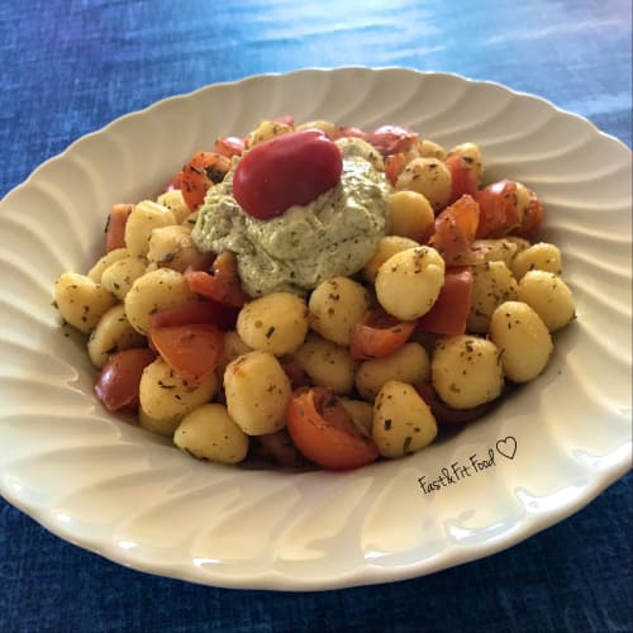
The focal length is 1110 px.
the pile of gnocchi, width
0.155 metres

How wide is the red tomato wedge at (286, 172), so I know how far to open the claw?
0.023 metres

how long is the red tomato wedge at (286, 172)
0.036 metres

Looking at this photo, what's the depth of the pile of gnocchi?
0.354 metres

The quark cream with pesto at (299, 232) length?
0.062 metres

